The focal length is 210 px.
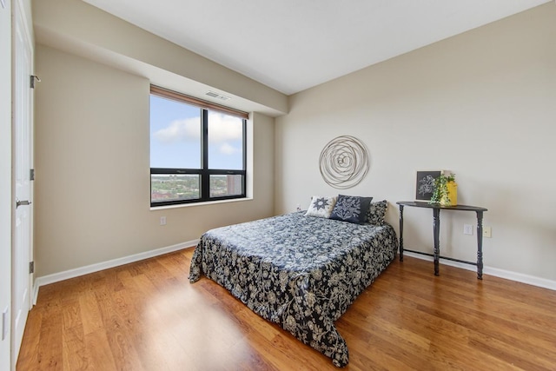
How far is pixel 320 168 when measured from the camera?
148 inches

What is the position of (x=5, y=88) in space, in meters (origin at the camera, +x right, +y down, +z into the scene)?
(-1.33, -0.48, 1.05)

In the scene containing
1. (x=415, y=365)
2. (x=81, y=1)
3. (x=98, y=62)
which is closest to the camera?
(x=415, y=365)

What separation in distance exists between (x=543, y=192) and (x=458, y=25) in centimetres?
190

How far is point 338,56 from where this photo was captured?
288 cm

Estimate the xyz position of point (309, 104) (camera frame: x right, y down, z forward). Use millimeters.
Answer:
(576, -1468, 3889)

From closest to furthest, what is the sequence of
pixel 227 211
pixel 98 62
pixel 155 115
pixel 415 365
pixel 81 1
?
pixel 415 365 < pixel 81 1 < pixel 98 62 < pixel 155 115 < pixel 227 211

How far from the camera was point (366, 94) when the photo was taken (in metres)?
3.18

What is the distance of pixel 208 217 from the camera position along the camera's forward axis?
3428mm

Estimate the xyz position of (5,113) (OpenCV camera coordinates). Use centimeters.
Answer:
(-133, -35, 105)

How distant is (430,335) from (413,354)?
0.84 ft

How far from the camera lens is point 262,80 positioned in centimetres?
357

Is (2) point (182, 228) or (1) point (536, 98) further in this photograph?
(2) point (182, 228)

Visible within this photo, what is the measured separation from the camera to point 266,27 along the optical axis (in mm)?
2322

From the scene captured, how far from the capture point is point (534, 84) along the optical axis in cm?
208

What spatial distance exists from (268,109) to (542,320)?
401cm

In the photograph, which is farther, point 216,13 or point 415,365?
point 216,13

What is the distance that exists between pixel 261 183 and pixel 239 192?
460 mm

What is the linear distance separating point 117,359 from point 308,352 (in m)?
1.13

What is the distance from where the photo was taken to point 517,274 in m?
2.16

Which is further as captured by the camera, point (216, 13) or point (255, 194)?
point (255, 194)

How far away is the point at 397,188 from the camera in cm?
293

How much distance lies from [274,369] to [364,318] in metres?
0.79
